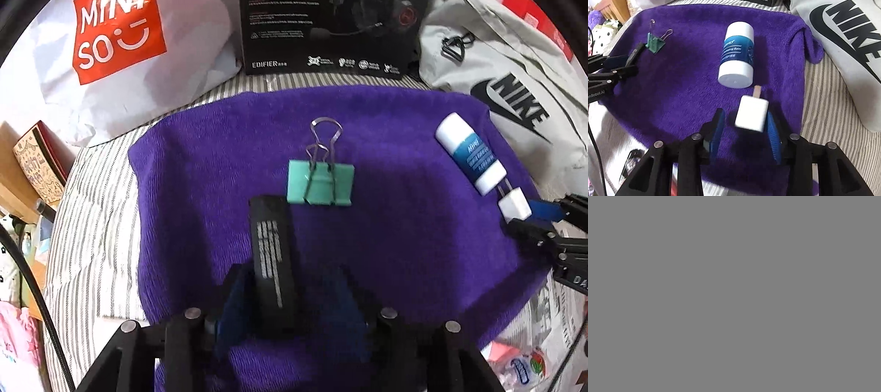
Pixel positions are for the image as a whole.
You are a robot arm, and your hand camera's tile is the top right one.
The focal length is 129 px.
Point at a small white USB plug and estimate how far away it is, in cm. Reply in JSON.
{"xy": [752, 115], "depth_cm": 10.9}
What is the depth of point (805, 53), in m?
0.166
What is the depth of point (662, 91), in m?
0.145
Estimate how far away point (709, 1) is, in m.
0.245
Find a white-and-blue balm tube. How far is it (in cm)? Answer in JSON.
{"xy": [737, 56], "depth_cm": 12.5}
